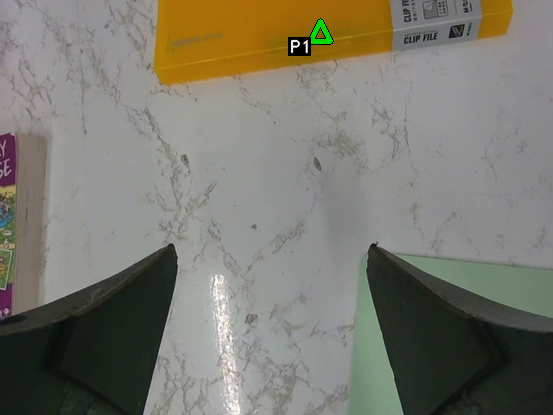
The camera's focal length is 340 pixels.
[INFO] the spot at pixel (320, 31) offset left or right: 4.4 centimetres right
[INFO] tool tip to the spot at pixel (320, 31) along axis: 23.4 centimetres
